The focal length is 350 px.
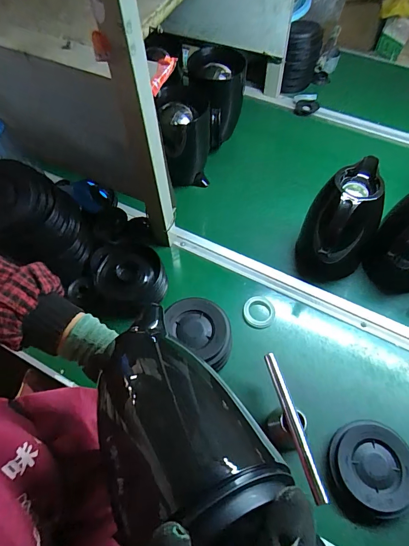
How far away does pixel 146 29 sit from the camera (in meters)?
0.53

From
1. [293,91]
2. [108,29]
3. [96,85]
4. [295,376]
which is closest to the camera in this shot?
[108,29]

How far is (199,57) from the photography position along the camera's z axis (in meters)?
0.74

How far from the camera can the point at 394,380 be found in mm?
557

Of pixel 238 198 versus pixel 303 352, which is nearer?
pixel 303 352

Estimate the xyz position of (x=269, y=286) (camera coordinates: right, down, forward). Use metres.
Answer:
(0.122, 0.025, 0.654)

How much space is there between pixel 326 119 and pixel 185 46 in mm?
411

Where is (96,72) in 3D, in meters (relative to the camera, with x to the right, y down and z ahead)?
(-0.150, -0.278, 0.483)

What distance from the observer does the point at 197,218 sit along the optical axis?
751 millimetres

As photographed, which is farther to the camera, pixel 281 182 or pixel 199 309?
pixel 281 182

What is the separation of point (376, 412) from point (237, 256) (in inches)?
13.87

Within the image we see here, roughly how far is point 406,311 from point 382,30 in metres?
1.86

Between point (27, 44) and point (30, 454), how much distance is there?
57.2 cm

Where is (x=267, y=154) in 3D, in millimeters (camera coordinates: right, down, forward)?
(149, -281, 825)

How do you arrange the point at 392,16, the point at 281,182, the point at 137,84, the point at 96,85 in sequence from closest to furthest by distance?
the point at 137,84 → the point at 96,85 → the point at 281,182 → the point at 392,16

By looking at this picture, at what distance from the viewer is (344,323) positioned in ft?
2.03

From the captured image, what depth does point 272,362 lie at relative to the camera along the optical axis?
0.53m

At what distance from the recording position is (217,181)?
31.59 inches

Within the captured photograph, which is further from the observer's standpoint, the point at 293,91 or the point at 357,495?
the point at 293,91

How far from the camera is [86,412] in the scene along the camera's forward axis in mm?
525

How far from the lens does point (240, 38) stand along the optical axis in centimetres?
80.7

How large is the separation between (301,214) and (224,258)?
179 mm

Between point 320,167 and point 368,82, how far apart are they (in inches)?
13.88
